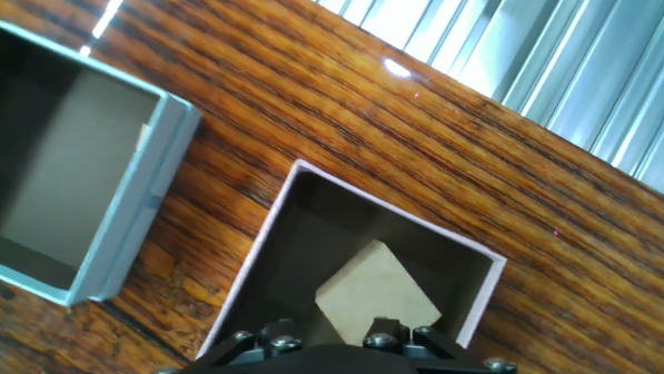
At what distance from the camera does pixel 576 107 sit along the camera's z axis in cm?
38.9

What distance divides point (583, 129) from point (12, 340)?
46.6 cm

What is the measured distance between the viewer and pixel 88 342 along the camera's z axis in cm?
38.6

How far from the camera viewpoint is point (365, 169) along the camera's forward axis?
389mm

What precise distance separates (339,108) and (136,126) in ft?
0.51

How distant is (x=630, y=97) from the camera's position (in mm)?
389

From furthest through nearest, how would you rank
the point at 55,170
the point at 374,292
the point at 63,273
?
the point at 55,170 → the point at 63,273 → the point at 374,292

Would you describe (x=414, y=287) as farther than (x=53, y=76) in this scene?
No

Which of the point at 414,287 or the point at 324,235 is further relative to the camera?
the point at 324,235

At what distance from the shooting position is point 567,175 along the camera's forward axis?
38.6cm

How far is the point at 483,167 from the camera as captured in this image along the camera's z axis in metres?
0.39

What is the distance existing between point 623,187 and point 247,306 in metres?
0.30

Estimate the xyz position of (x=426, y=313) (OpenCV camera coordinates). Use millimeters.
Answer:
(59, 79, 315)

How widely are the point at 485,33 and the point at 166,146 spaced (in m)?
0.26

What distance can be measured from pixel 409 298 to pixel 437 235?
7.9cm

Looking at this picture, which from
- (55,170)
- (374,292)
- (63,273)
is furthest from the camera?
(55,170)

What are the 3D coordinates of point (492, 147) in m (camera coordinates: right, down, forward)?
(0.124, -0.031, 0.388)

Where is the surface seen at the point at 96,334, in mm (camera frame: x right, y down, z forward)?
(-179, 112, 387)

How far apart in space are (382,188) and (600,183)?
16.7 centimetres

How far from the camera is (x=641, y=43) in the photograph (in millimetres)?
391

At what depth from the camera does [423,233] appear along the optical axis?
1.244 ft

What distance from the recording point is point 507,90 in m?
0.39

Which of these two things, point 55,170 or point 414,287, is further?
point 55,170
